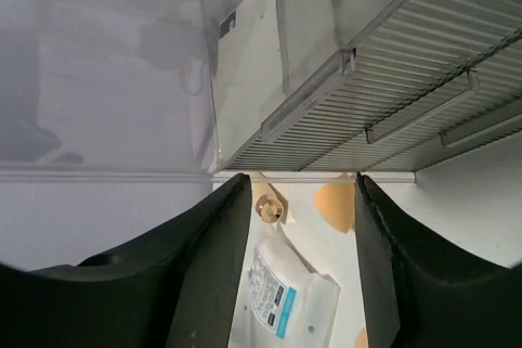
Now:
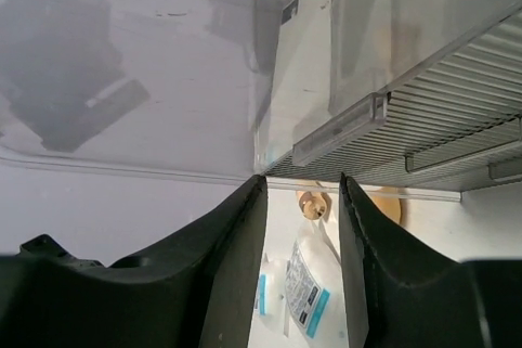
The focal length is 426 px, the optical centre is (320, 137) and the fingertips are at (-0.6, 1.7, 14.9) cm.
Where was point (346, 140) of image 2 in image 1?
[315, 102]
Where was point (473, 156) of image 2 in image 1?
[430, 114]
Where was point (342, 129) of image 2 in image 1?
[313, 92]
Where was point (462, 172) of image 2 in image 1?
[416, 145]
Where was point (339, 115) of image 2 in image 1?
[307, 80]
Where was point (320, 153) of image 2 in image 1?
[288, 124]
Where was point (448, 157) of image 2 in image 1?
[408, 120]
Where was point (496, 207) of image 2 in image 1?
[451, 184]
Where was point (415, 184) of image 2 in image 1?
[372, 166]
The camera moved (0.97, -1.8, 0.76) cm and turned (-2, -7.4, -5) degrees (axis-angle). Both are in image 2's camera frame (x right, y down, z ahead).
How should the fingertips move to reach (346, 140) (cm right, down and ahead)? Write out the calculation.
In image 1: (315, 102)
Lens distortion: small
Without the rotation = (315, 102) rotated by (2, 7.4, 5) degrees = (374, 89)
Disparity in y = 89 - 140 = -51 px
Pixels from centre = 89 - 137 = -48 px
Depth = (focal length · move down - pixels from centre · move ahead) / disparity = (426 · (-1.8) - (-48) · 0.76) / (-51) = (-766.8 - (-36.48)) / (-51) = -730.32 / (-51) = 14.3 cm
Right of the camera = (x - centre x) · depth / focal length = (346 - 320) · 14.3 / 426 = 0.9 cm
Down from the camera = (y - centre y) · depth / focal length = (140 - 137) · 14.3 / 426 = 0.1 cm
Offset = (right, down, depth) - fingertips = (0.9, 0.1, 14.3) - (-0.6, 1.7, 14.9) = (1.5, -1.6, -0.6) cm
If I closed now, would that point be between the fingertips? maybe
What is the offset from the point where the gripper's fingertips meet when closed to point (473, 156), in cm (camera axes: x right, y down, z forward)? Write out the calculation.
In image 1: (430, 114)
Lens distortion: small
Without the rotation = (430, 114) rotated by (2, 7.4, 5) degrees = (494, 110)
Disparity in y = 110 - 156 = -46 px
Pixels from centre = 110 - 137 = -27 px
Depth = (focal length · move down - pixels from centre · move ahead) / disparity = (426 · (-1.8) - (-27) · 0.76) / (-46) = (-766.8 - (-20.52)) / (-46) = -746.28 / (-46) = 16.2 cm
Right of the camera = (x - centre x) · depth / focal length = (473 - 320) · 16.2 / 426 = 5.8 cm
Down from the camera = (y - centre y) · depth / focal length = (156 - 137) · 16.2 / 426 = 0.7 cm
Offset = (right, down, depth) - fingertips = (5.8, 0.7, 16.2) - (-0.6, 1.7, 14.9) = (6.4, -1.0, 1.3) cm
If I closed now, would that point be between the fingertips? no
